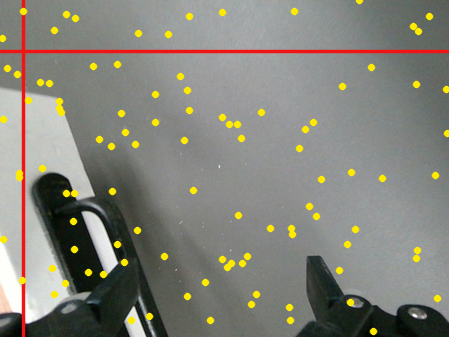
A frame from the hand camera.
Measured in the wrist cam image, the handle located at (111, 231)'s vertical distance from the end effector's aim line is 1.3 cm up.
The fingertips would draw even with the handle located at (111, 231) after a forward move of 4.0 cm.
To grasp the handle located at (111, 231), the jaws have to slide left.
